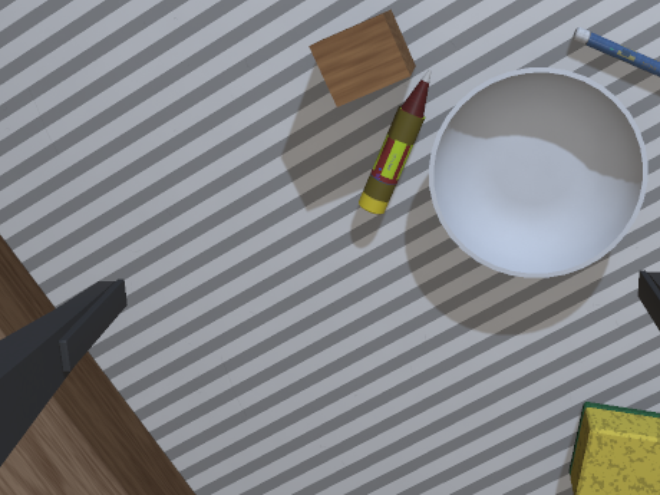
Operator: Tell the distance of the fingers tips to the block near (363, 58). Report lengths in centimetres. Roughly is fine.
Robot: 28 cm.
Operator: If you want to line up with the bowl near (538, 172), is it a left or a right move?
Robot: Right.
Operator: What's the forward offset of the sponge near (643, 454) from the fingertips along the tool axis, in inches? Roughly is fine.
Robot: 11 in.
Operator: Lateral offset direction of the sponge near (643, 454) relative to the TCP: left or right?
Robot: Right.
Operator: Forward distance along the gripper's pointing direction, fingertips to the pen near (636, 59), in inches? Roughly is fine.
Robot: 12 in.
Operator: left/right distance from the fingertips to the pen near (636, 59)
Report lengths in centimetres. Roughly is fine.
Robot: Right 14 cm.
